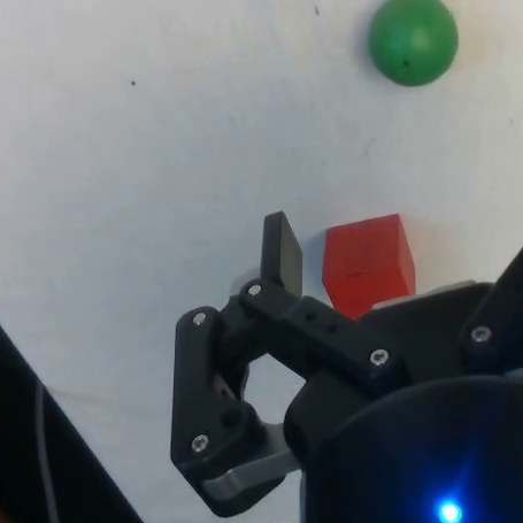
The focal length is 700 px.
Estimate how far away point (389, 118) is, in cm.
40.1
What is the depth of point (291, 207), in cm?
44.8
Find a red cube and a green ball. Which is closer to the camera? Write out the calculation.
Red cube: at (368, 264), depth ≈ 41.7 cm
Green ball: at (412, 40), depth ≈ 32.8 cm
Depths: 32.8 < 41.7
Answer: green ball
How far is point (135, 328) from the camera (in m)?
0.537
